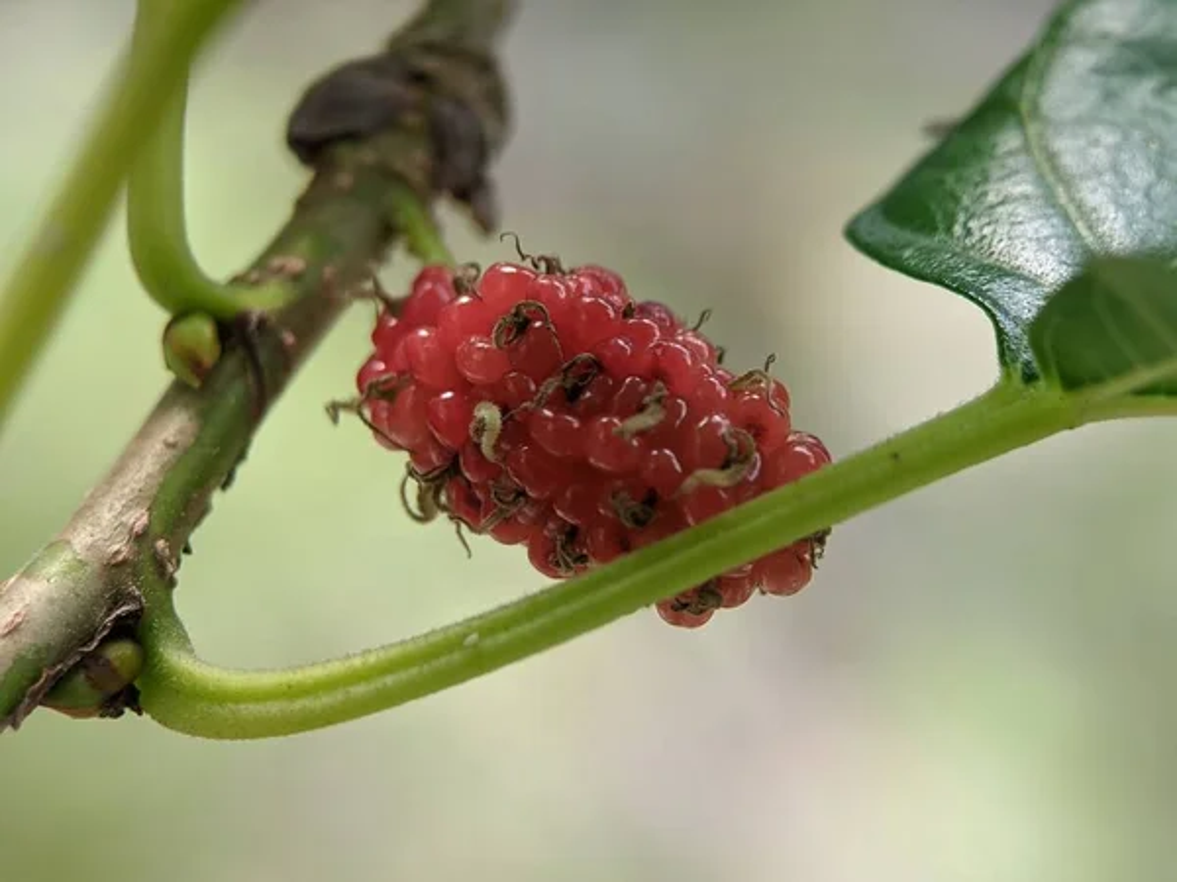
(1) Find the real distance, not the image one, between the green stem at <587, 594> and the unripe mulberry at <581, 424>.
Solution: 0.6 centimetres
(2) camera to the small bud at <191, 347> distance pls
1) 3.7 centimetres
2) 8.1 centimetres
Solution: 2
